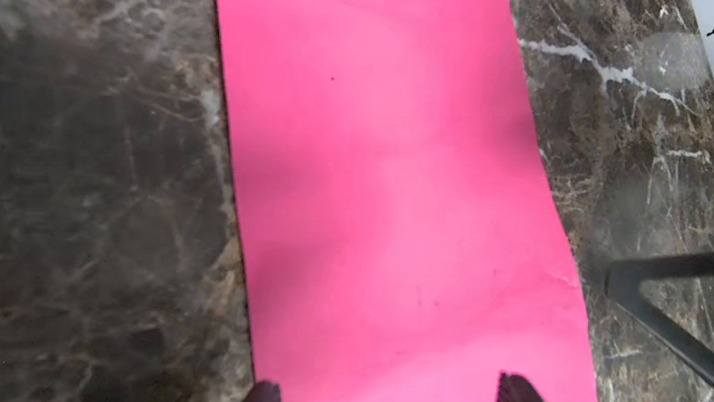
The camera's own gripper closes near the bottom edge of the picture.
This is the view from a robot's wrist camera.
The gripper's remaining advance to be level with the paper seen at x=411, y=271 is 5.0 centimetres.
